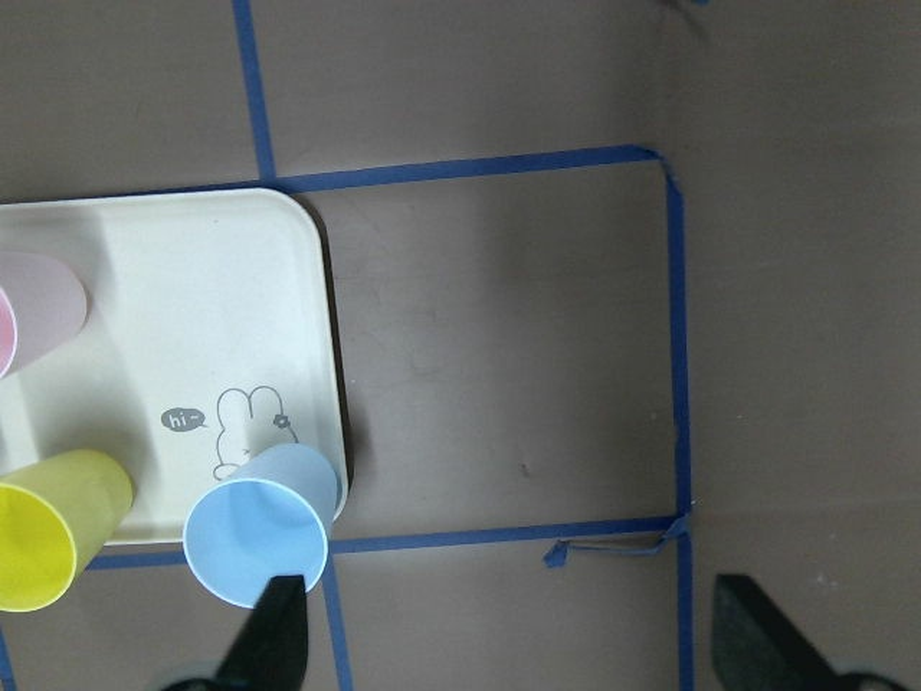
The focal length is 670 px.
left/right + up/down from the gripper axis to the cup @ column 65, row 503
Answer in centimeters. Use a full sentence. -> The sideways and vertical offset from the gripper's axis to the cup @ column 65, row 503 is 23.1 cm left and 5.0 cm down.
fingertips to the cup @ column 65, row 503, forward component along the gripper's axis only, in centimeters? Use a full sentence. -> In the pointing direction, the distance still to close between the jaws and the cup @ column 65, row 503 is 19.7 cm.
